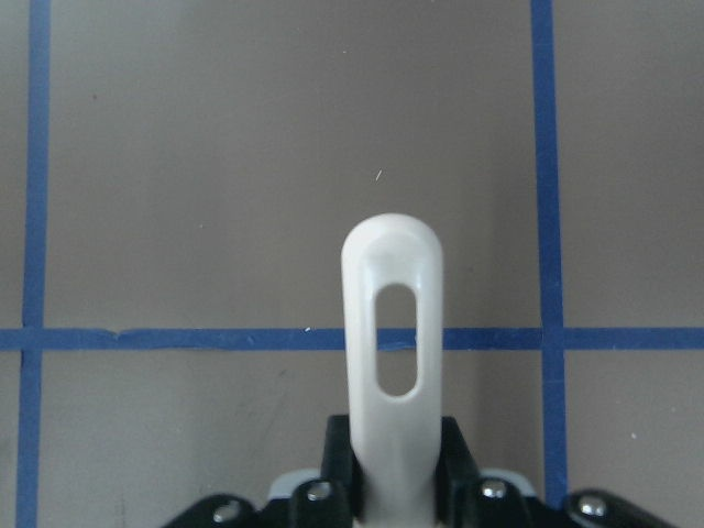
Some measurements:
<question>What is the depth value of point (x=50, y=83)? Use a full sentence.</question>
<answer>In this image, the depth of point (x=50, y=83) is roughly 9.5 inches.</answer>
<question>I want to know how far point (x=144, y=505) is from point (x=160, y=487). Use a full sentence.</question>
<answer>The straight-line distance between point (x=144, y=505) and point (x=160, y=487) is 0.4 inches.</answer>
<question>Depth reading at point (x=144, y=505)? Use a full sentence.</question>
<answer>Relative to the camera, point (x=144, y=505) sits at a depth of 9.0 inches.</answer>
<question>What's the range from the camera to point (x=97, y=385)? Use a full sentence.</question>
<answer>The camera is separated from point (x=97, y=385) by 9.1 inches.</answer>
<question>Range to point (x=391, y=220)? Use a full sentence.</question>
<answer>The distance from the camera to point (x=391, y=220) is 5.1 inches.</answer>
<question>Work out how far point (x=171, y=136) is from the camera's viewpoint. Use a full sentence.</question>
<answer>The range from the camera to point (x=171, y=136) is 9.3 inches.</answer>
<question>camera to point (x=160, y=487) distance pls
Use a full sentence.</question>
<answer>In camera coordinates, point (x=160, y=487) has a depth of 9.0 inches.</answer>
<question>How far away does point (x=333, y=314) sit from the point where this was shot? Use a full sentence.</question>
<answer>The camera sees point (x=333, y=314) at a depth of 9.1 inches.</answer>
